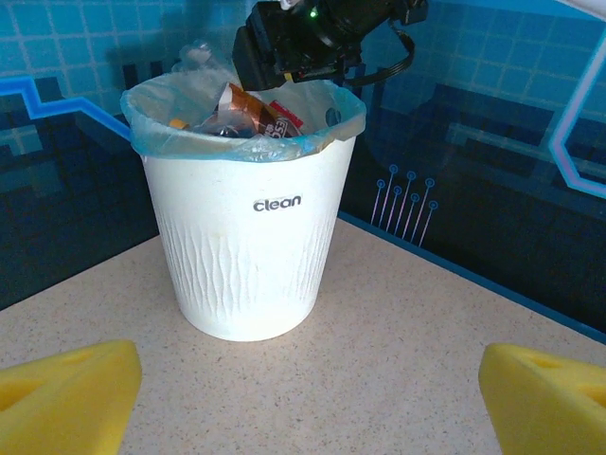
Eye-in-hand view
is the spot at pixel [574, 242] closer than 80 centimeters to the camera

yes

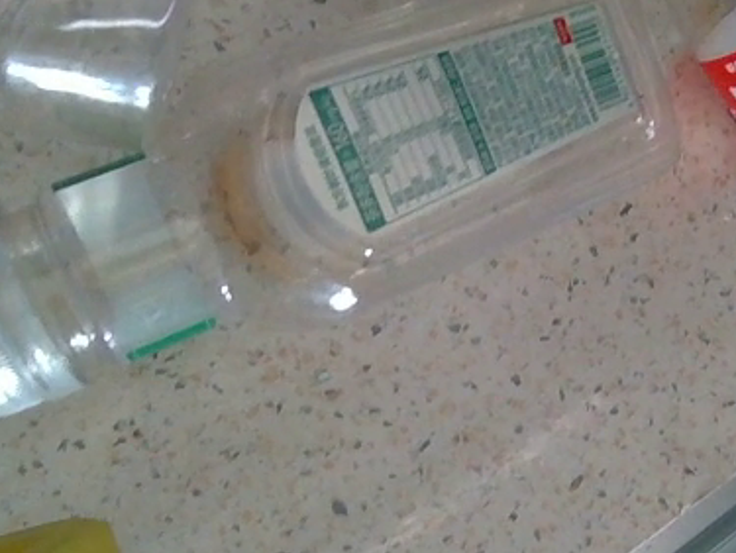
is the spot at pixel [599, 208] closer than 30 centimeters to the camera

yes

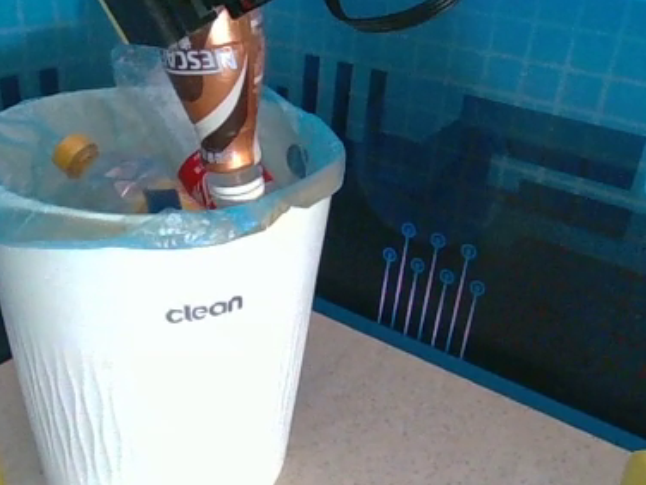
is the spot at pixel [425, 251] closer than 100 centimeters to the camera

yes

